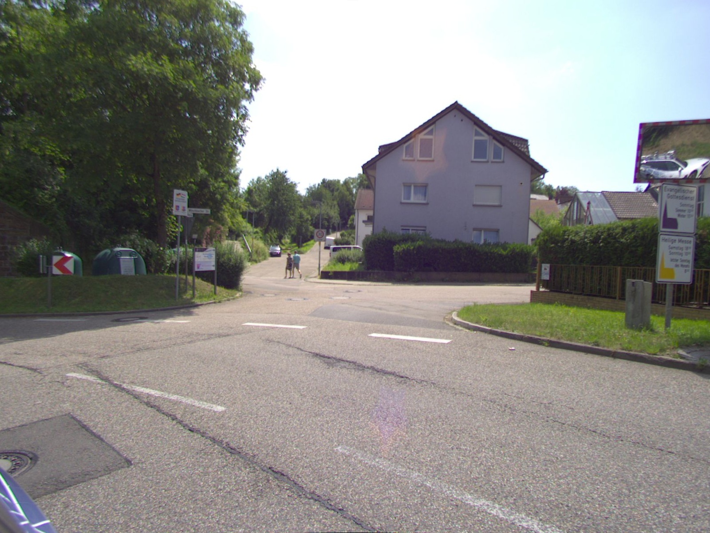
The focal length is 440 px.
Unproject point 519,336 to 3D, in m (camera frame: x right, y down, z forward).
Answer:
(2.79, 1.15, 7.50)

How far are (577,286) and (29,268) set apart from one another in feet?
56.9

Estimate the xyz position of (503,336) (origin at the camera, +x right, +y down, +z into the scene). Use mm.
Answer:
(2620, 1189, 7811)

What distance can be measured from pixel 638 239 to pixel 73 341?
39.3ft

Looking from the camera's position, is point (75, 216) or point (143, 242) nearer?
point (75, 216)

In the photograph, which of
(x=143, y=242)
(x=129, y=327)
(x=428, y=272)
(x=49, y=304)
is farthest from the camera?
(x=428, y=272)

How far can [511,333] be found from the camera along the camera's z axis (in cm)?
763

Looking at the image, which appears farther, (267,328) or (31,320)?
(31,320)

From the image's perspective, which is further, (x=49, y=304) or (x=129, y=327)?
(x=49, y=304)

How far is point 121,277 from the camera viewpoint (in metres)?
14.3

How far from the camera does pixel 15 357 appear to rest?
7001 millimetres

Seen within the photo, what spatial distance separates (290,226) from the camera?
255ft

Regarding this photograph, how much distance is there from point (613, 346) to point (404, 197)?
24.4 metres

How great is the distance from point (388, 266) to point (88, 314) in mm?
17319

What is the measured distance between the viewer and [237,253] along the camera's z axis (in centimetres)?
1876

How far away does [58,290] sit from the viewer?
13092 millimetres

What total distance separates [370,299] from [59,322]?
9104 millimetres

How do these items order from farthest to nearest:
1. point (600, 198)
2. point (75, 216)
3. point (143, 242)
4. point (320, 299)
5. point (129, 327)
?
point (600, 198) > point (143, 242) > point (75, 216) > point (320, 299) > point (129, 327)

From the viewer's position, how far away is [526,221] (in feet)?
94.2

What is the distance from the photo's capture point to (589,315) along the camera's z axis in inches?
348

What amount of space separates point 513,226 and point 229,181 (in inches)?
712

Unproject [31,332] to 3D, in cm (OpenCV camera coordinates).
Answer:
(-716, 141, 982)

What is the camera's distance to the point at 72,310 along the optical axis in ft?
40.1
